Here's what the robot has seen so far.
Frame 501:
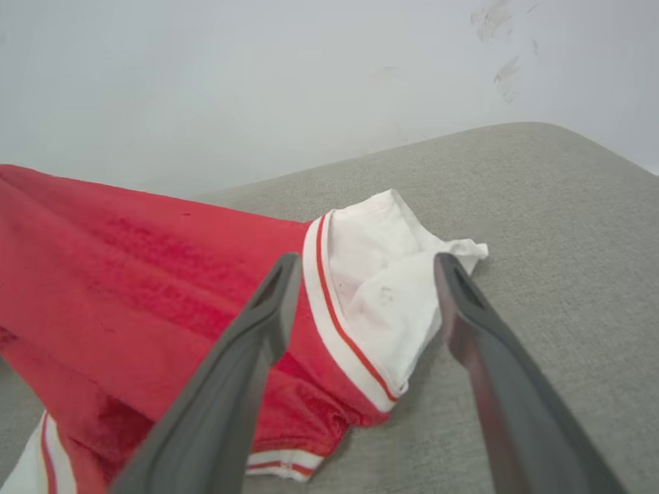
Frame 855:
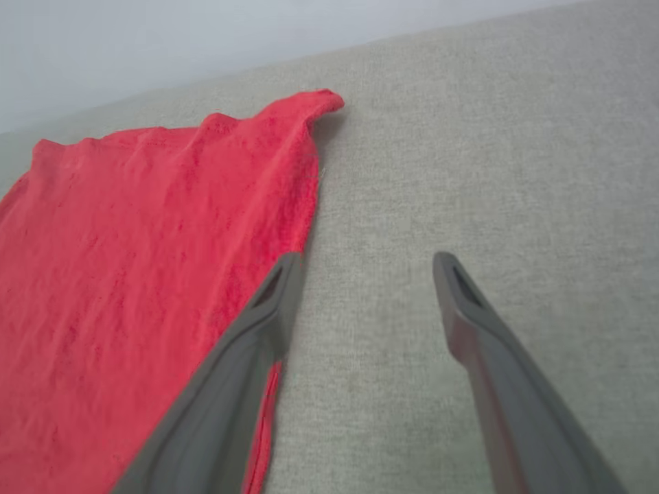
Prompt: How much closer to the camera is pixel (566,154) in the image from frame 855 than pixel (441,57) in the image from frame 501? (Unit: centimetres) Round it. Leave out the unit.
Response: 34

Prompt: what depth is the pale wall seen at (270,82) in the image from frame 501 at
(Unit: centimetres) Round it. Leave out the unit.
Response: 54

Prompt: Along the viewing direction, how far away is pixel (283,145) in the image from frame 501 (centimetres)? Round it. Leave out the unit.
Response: 61

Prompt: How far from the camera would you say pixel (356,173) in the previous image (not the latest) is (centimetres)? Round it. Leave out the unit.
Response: 40

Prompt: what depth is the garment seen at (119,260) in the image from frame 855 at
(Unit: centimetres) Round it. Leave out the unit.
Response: 25

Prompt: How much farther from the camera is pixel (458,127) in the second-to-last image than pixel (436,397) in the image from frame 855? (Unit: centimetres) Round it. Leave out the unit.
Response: 45

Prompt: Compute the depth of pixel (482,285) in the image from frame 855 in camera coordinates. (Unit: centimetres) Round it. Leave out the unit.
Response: 16

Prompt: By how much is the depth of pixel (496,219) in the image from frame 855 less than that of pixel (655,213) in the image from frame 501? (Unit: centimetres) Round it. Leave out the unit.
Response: 7

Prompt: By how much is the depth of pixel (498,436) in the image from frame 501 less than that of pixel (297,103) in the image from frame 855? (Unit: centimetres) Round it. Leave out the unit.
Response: 19

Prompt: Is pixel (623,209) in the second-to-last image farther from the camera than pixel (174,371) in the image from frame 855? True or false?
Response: true

